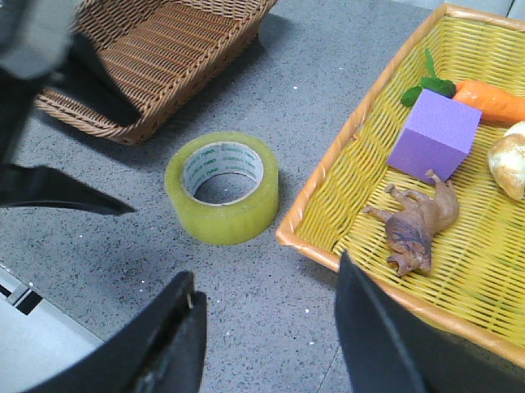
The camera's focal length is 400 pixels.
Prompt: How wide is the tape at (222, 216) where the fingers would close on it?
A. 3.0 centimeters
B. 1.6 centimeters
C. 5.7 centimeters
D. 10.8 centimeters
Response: D

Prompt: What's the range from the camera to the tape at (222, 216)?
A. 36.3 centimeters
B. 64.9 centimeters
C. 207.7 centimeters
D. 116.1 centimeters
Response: A

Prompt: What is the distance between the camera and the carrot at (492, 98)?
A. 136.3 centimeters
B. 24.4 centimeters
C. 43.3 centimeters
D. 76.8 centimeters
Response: C

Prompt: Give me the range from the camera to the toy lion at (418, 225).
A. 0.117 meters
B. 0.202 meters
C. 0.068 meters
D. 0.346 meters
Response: D

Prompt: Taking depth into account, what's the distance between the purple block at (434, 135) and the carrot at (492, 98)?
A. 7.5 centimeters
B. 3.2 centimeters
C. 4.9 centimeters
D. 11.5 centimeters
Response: D

